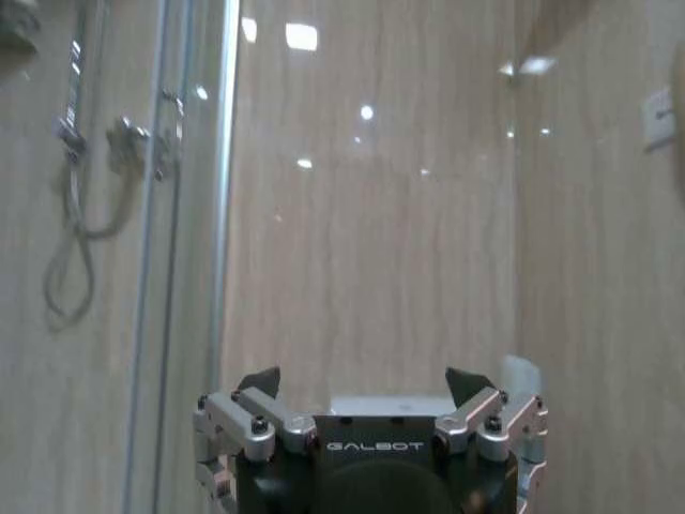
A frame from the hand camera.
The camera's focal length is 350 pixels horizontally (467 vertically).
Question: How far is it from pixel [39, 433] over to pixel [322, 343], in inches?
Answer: roughly 36.7 in

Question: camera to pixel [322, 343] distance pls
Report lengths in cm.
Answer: roughly 125.0 cm

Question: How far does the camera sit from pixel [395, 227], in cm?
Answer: roughly 132.3 cm

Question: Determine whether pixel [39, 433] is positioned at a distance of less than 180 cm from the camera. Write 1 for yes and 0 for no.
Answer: 1

